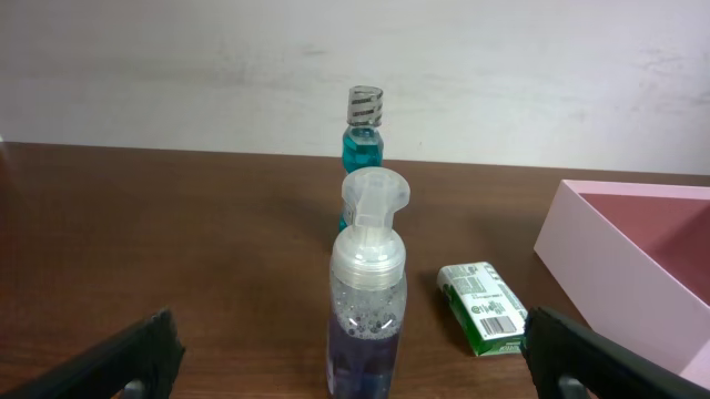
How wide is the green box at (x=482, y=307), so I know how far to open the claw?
About 5.7cm.
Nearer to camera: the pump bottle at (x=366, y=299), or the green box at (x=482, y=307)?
The pump bottle.
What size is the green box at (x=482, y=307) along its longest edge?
About 8.6cm.
